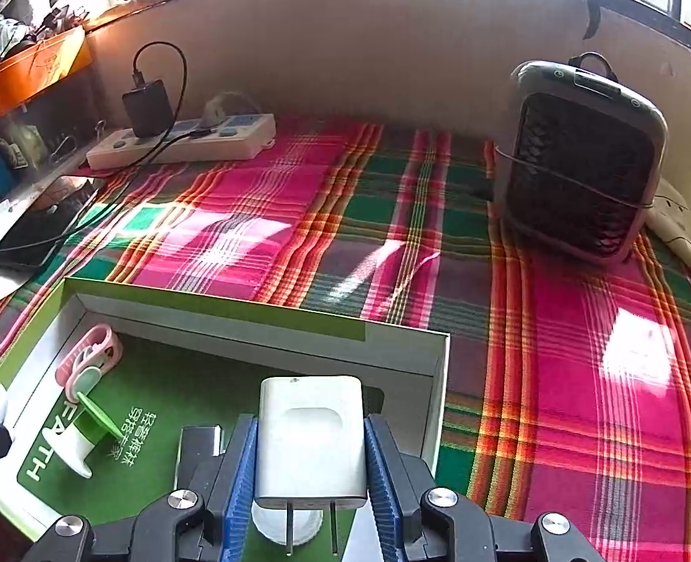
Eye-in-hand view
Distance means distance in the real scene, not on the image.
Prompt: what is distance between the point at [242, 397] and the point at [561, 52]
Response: Best guess: 43.4 centimetres.

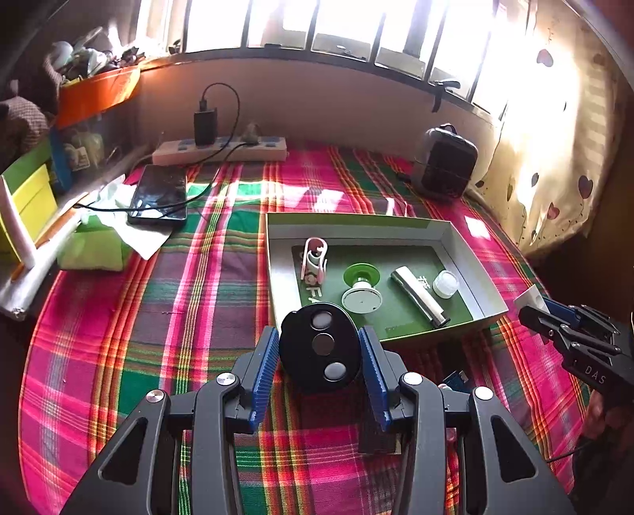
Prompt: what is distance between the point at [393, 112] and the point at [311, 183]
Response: Best guess: 31.2 centimetres.

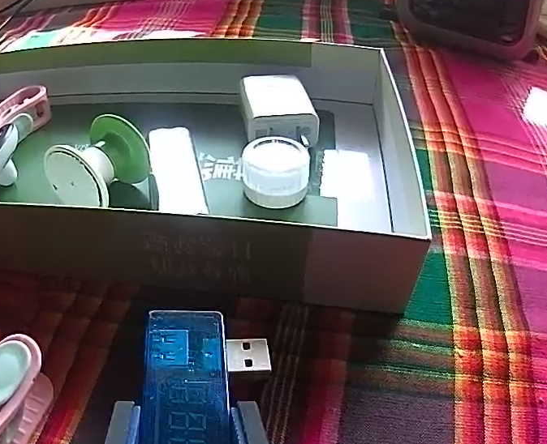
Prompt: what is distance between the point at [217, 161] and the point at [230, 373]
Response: Best guess: 11.7 centimetres.

